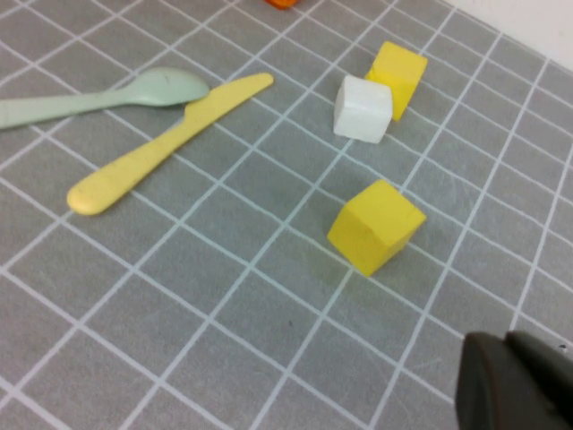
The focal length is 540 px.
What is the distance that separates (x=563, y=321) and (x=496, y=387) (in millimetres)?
283

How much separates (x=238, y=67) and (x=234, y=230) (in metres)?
0.14

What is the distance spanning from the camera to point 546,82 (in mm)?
485

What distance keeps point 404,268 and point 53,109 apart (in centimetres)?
23.5

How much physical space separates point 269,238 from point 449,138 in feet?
0.58

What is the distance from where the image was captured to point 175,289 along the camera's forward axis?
0.944 feet

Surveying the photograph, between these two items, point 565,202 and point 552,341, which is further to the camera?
point 565,202

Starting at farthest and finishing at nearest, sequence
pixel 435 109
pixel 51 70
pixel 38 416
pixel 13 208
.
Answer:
pixel 435 109, pixel 51 70, pixel 13 208, pixel 38 416

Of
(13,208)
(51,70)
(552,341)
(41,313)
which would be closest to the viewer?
(41,313)

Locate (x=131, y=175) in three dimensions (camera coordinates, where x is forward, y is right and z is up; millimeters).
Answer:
(313, -88, 30)

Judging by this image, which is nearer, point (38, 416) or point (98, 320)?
point (38, 416)

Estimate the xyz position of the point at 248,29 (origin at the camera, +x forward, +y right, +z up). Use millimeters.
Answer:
(429, -28, 155)

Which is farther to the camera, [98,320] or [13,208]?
[13,208]

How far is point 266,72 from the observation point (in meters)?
0.40

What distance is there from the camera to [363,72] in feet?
1.42

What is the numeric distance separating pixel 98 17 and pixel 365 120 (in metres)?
0.21

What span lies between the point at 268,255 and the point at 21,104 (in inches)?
6.94

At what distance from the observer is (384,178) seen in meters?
0.37

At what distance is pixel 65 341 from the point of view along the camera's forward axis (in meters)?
0.26

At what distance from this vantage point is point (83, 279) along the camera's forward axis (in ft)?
0.92

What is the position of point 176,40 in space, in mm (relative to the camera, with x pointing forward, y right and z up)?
(400, -79, 136)

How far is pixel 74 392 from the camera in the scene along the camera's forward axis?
0.813 ft

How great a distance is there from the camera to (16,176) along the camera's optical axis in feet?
1.00
